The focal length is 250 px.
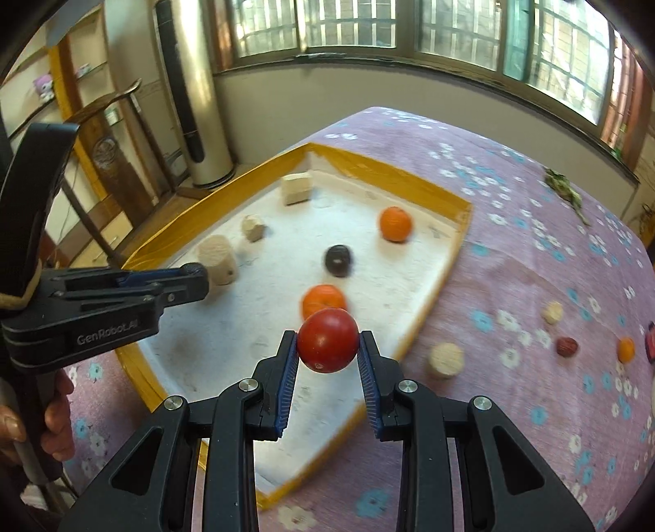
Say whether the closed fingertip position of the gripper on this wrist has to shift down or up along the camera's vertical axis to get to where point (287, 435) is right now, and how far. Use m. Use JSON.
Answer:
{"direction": "down", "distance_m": 0.072}

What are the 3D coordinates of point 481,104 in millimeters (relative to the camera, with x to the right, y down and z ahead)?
(707, -761, 780)

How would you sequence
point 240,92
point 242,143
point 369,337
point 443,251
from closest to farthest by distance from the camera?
point 369,337
point 443,251
point 240,92
point 242,143

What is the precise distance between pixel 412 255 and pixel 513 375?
0.15 metres

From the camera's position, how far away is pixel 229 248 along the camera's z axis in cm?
20.6

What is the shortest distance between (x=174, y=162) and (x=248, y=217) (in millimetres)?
1981

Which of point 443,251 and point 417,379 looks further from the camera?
point 443,251

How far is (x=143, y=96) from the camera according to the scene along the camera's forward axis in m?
1.06

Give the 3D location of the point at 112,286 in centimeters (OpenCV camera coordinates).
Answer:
(-15.2, 0.9, 13.3)

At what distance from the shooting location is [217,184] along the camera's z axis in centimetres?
172.1

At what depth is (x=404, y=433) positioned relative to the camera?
0.07 m

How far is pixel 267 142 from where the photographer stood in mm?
1619

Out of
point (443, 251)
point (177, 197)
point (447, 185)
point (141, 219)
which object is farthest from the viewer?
point (177, 197)

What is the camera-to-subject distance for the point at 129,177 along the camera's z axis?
61.8 cm

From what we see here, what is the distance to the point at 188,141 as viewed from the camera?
141.0 centimetres

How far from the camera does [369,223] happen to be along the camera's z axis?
0.26m

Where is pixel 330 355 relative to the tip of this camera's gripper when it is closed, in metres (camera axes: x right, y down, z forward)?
(0.001, -0.001, -0.025)

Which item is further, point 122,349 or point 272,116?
point 272,116

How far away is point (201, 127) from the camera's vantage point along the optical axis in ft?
4.48

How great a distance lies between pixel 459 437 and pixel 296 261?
0.648 feet

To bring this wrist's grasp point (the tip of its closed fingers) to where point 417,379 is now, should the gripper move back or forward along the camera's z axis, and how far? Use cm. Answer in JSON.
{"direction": "forward", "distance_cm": 3.5}

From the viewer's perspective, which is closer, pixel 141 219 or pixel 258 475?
pixel 258 475

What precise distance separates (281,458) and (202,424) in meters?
0.10

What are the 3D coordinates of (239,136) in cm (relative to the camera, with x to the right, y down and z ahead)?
(-67.9, -108.6, 170.4)

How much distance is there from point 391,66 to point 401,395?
133.8cm

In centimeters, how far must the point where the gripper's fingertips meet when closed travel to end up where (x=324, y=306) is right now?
4.6
